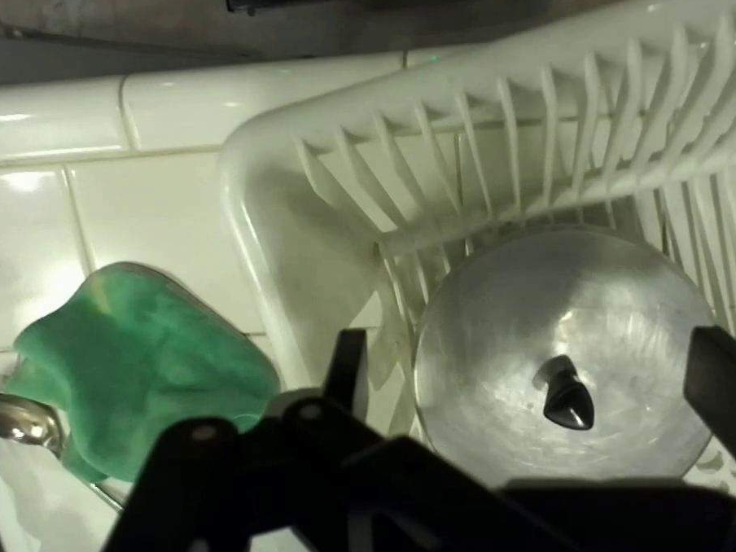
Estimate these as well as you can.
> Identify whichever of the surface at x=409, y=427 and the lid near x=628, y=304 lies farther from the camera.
The surface at x=409, y=427
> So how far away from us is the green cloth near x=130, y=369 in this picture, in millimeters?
Roughly 372 millimetres
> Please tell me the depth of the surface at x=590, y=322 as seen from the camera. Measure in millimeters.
Roughly 280 millimetres
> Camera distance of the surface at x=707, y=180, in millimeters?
Roughly 293 millimetres
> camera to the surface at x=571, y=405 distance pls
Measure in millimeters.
Roughly 254 millimetres
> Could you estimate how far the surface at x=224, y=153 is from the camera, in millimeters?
Roughly 231 millimetres
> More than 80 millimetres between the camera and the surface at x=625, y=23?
Yep
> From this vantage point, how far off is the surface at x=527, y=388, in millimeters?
Roughly 290 millimetres
